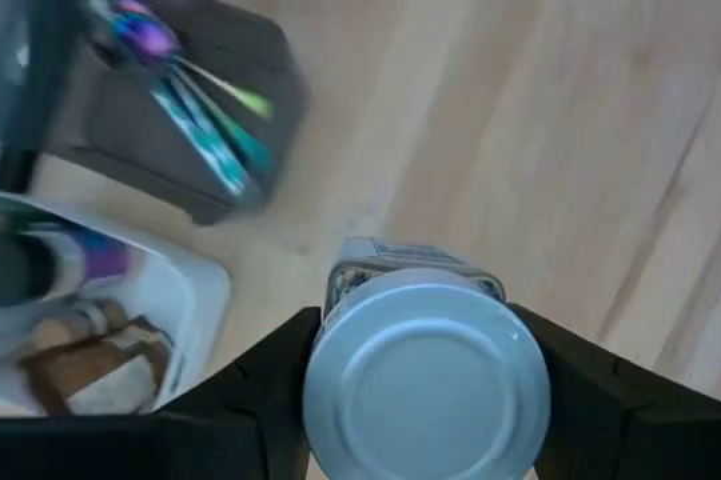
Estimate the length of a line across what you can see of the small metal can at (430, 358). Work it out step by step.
True size ≈ 4.2 cm
Edge pixels: (310, 358), (544, 358)
Size in the image = 544 − 310 = 234 px
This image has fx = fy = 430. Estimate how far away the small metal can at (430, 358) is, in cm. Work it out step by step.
Depth = focal length × true size ÷ size in the image = 430 × 4.2 ÷ 234 = 7.7 cm
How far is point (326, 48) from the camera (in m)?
0.333
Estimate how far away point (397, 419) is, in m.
0.075
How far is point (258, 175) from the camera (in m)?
0.350
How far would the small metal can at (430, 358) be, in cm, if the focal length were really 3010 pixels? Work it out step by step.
Depth = focal length × true size ÷ size in the image = 3010 × 4.2 ÷ 234 = 54.0 cm
